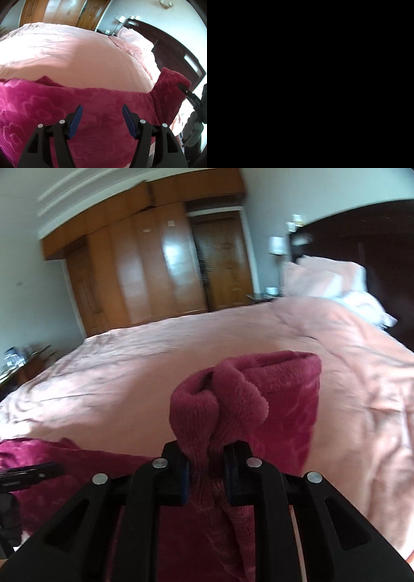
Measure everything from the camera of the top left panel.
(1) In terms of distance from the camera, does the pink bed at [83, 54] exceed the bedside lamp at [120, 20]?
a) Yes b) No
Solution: b) No
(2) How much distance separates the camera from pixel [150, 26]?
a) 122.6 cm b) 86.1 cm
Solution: b) 86.1 cm
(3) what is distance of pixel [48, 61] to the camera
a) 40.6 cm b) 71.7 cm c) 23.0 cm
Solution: c) 23.0 cm
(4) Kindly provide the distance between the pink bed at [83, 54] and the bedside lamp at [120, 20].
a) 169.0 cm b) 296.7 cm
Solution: a) 169.0 cm
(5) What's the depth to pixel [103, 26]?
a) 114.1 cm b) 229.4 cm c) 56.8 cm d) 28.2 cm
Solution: b) 229.4 cm
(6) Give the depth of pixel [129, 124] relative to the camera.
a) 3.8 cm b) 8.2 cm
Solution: b) 8.2 cm
